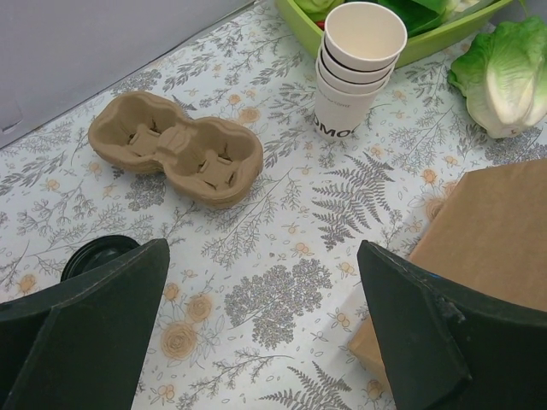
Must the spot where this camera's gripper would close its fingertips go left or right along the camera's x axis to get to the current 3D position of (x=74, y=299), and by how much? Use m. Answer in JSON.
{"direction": "left", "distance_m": 0.045}

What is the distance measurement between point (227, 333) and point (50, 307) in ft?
1.073

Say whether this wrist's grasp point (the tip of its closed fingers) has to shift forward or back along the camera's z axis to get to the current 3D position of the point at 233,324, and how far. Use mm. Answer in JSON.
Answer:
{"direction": "forward", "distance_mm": 233}

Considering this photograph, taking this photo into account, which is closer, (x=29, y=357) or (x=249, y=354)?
(x=29, y=357)

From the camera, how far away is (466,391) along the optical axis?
0.072 metres

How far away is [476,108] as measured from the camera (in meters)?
0.469

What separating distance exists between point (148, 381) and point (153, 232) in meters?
0.170

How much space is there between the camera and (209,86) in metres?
0.521

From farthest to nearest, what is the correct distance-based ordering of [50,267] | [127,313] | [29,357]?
[50,267] → [127,313] → [29,357]

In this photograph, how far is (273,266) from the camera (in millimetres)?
410

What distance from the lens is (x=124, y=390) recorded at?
0.106m

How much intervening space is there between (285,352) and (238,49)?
465 millimetres

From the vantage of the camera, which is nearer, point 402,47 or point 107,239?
point 402,47

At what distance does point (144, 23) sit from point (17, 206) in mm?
322

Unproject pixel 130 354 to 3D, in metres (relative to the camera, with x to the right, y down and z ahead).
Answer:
(-0.045, 0.049, 0.110)

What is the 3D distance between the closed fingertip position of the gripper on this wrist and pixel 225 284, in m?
0.266

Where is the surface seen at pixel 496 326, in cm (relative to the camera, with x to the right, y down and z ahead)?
(4.3, 2.2, 6.2)

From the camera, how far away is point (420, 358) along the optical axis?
0.302ft

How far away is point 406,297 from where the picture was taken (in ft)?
0.330

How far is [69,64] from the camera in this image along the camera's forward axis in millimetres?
475

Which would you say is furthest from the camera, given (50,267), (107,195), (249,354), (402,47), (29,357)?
(107,195)

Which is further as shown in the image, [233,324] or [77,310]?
[233,324]

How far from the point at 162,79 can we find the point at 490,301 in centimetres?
54.2

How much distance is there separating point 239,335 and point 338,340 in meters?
0.111

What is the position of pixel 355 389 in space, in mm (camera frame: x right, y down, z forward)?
(95, 195, 358)

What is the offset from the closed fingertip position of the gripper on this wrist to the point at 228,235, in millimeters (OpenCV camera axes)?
(-47, 16, 276)

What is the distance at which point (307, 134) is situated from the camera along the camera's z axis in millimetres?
488
